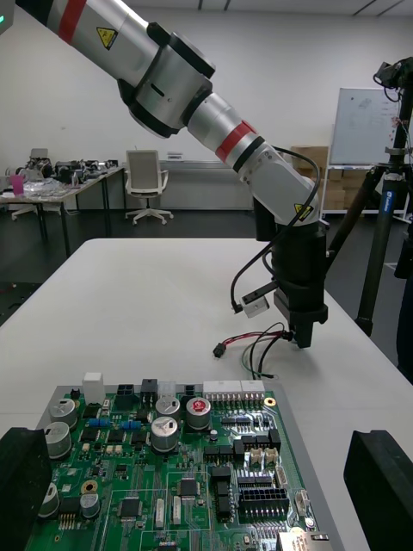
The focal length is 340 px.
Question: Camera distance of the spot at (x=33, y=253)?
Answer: Roughly 130.1 inches from the viewpoint.

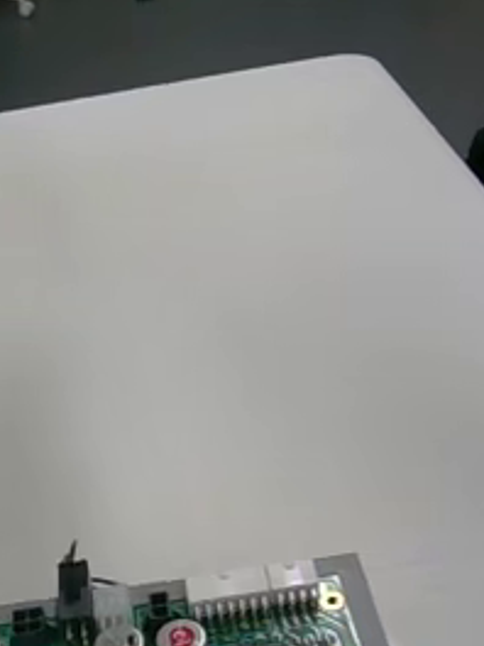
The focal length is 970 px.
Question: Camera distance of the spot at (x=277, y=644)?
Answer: Roughly 13.6 inches from the viewpoint.

